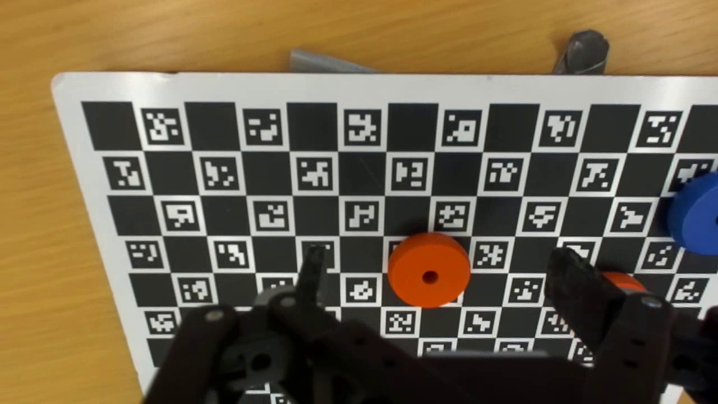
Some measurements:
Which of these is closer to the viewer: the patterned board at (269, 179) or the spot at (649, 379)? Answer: the spot at (649, 379)
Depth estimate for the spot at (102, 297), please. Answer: approximately 8.5 in
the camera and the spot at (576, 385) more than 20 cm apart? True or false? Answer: false
